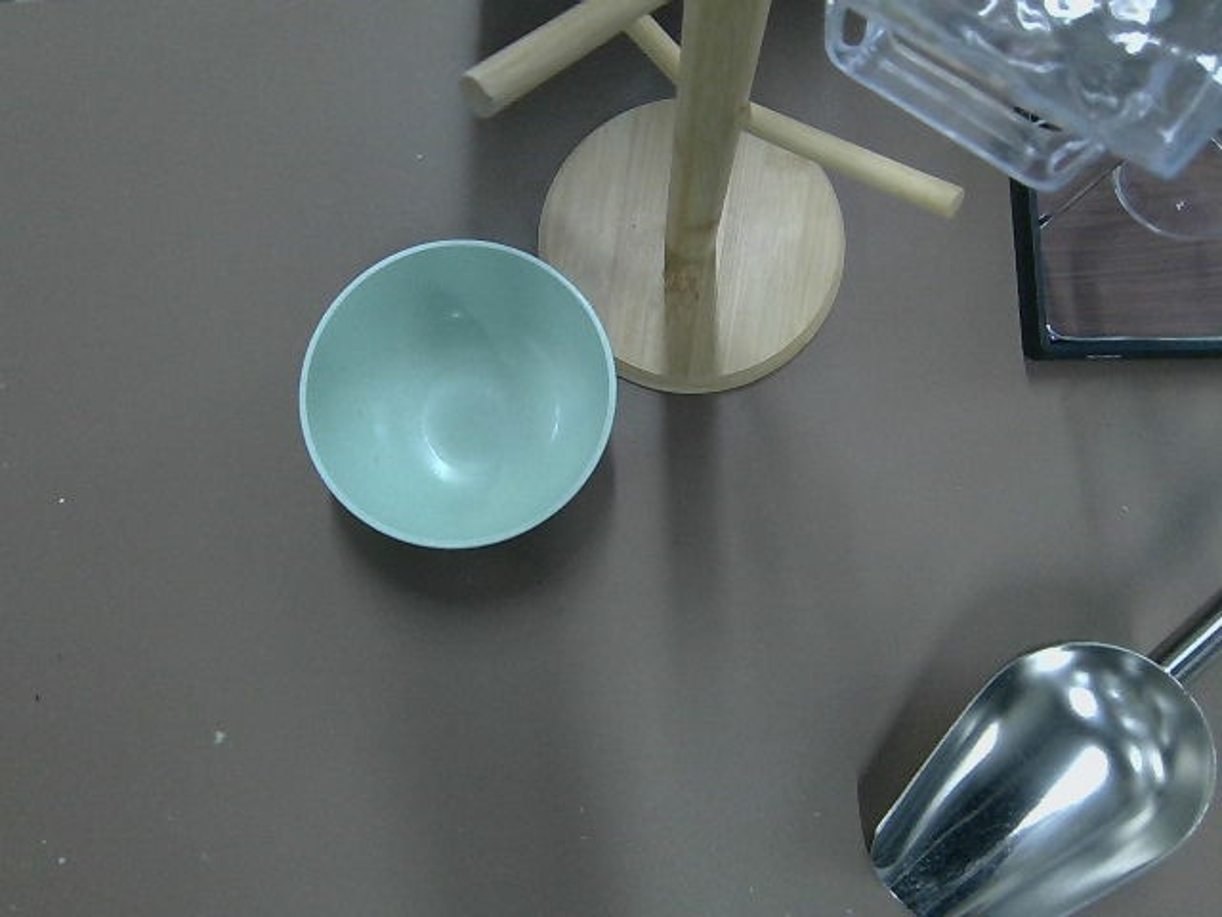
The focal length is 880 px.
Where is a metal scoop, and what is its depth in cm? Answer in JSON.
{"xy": [1072, 774], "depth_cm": 38.2}
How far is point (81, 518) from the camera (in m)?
0.430
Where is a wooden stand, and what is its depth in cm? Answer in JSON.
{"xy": [697, 230], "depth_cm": 39.6}
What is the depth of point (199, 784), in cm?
40.8
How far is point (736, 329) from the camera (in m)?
0.430
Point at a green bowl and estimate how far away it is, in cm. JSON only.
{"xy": [461, 367], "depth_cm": 42.8}
